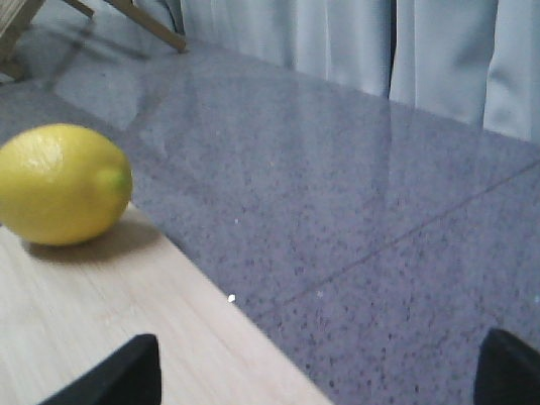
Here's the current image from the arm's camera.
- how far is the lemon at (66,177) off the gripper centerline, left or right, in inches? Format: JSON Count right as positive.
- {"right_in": -5.1}
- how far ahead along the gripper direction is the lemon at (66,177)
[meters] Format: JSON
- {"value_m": 0.147}
